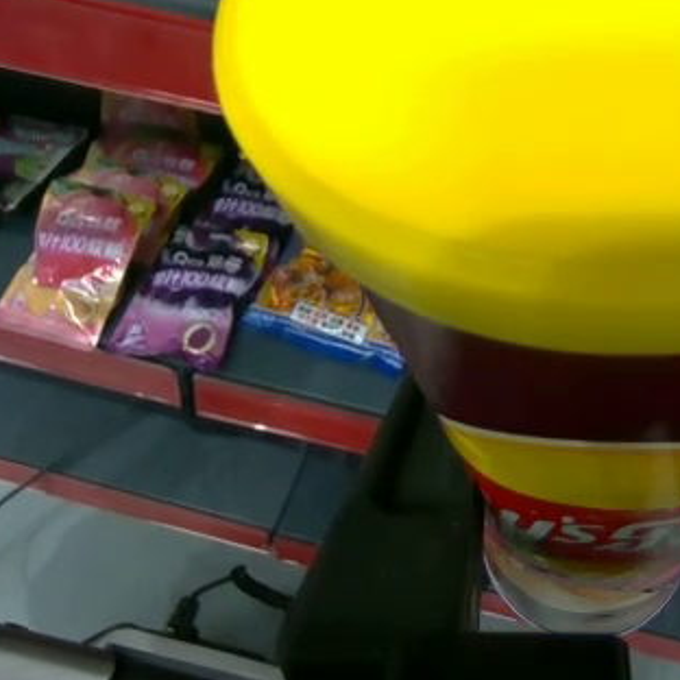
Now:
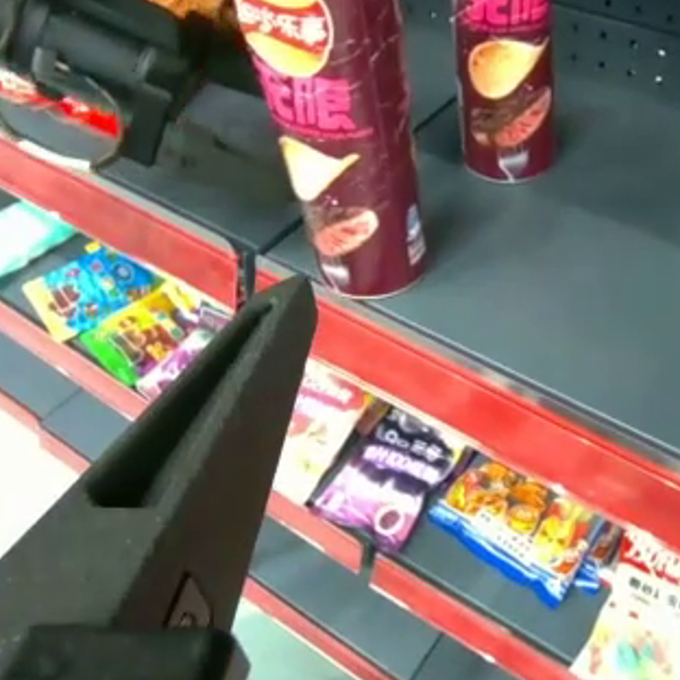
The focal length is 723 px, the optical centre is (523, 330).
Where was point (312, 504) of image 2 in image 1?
[105, 345]
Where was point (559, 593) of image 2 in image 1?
[398, 362]
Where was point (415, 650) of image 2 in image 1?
[279, 489]
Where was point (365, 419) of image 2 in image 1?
[144, 247]
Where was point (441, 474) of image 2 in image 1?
[247, 282]
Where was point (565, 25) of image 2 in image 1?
out of view
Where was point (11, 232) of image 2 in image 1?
out of view
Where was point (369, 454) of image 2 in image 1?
[159, 280]
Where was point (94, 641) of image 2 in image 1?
on the gripper
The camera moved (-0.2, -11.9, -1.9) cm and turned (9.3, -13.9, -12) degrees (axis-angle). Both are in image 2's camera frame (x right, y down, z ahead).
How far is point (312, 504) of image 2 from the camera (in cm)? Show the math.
Same point in image 1: (105, 345)
Lens distortion: small
Corrected for the turn = (105, 345) rotated by (-9.3, 13.9, 12) degrees = (305, 393)
Disparity in y = 393 − 504 = -111 px
Pixels from centre = 393 − 330 = 63 px
Depth = (focal length × move down − pixels from centre × move ahead) ÷ disparity = (723 × (-11.9) − 63 × (-1.9)) ÷ (-111) = (-8603.7 − (-119.7)) ÷ (-111) = -8484 ÷ (-111) = 76.4 cm
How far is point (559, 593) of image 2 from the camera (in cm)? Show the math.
Same point in image 1: (398, 362)
Lens distortion: small
Corrected for the turn = (398, 362) rotated by (-9.3, 13.9, 12) degrees = (557, 471)
Disparity in y = 471 − 593 = -122 px
Pixels from centre = 471 − 330 = 141 px
Depth = (focal length × move down − pixels from centre × move ahead) ÷ disparity = (723 × (-11.9) − 141 × (-1.9)) ÷ (-122) = (-8603.7 − (-267.9)) ÷ (-122) = -8335.8 ÷ (-122) = 68.3 cm
